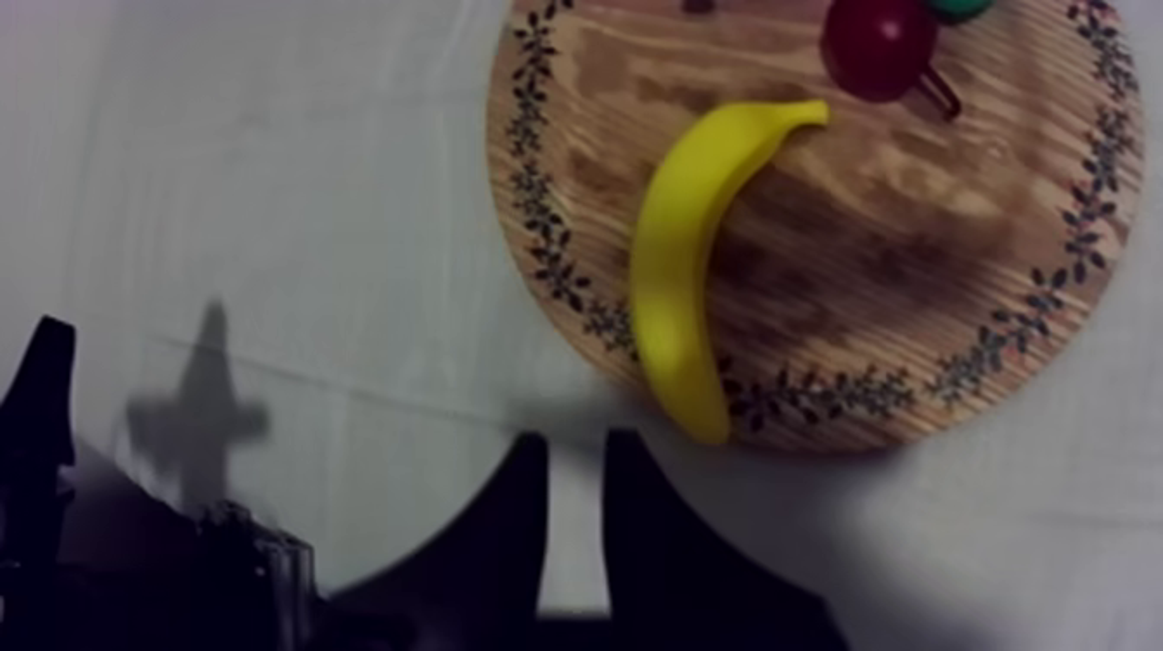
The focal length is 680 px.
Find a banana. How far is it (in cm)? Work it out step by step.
Pixel: (693, 260)
Edge pixels: (659, 401), (753, 102)
Size in the image = sqrt((753 - 659)^2 + (401 - 102)^2) = 313 px
Real size ≈ 12.8 cm
Depth = focal length * real size / size in the image = 680 * 12.8 / 313 = 27.8 cm
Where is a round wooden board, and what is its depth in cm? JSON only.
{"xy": [899, 225], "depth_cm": 25.8}
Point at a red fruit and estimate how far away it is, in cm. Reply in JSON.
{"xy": [880, 45], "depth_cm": 22.6}
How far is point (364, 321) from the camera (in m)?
0.364
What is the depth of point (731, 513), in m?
0.285
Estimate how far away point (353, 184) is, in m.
0.369
